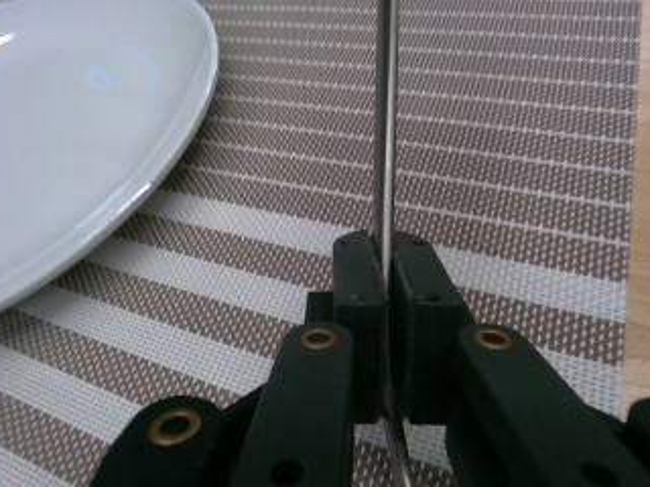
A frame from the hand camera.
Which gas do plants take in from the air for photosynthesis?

Carbon dioxide

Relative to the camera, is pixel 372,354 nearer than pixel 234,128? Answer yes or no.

yes

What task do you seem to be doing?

I seem to be moving or placing a thin metal utensil at a place setting beside a plate.

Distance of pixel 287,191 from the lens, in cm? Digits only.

15.1

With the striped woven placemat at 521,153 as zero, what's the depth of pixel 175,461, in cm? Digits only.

-8.8

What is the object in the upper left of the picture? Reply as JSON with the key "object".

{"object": "white plate"}

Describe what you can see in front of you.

My black gripper is holding a thin, shiny metal piece upright between its jaws. Below it is a brown and white striped woven mat, with part of a glossy white plate on the left. A strip of light wood-like surface shows along the right edge.

